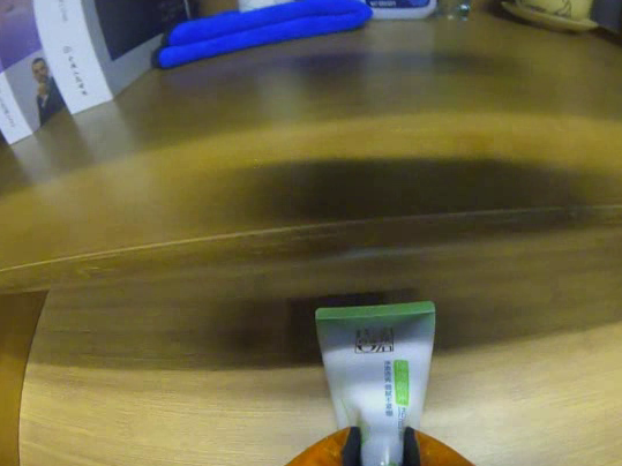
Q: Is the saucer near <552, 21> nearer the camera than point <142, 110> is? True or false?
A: False.
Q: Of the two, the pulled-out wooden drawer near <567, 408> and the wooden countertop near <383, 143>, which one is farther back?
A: The pulled-out wooden drawer.
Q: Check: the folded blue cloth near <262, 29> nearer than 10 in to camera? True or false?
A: True.
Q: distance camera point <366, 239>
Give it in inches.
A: 3.3 in.
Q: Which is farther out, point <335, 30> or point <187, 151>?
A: Point <335, 30>.
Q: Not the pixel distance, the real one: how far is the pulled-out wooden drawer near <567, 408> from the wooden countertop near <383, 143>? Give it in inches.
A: 6.2 in.
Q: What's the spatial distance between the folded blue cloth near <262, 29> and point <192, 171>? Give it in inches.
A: 6.1 in.
